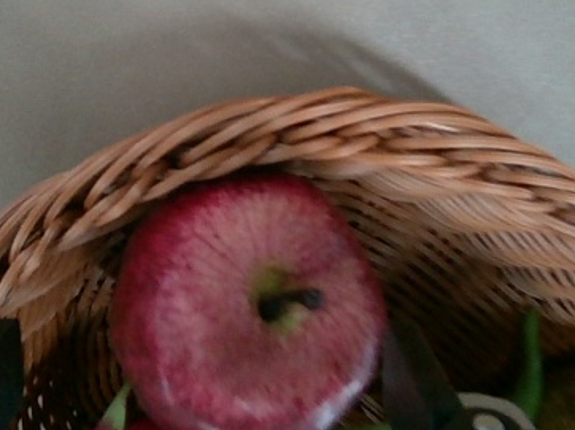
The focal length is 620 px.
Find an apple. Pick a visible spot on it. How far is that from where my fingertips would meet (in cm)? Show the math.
Where the fingertips would meet: pixel (203, 356), depth ≈ 16.4 cm
Apple: pixel (243, 310), depth ≈ 14.8 cm
Ahead = object depth - fingertip depth = 14.8 - 16.4 = -1.6 cm
Right of the fingertips ≈ 1.1 cm
Down from the fingertips ≈ -1.7 cm
Distance = √(ahead² + right² + down²) = √((-1.6)² + 1.1² + (-1.7)²) = 2.6 cm
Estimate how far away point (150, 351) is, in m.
0.146
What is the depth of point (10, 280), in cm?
15.8
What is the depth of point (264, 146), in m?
0.151
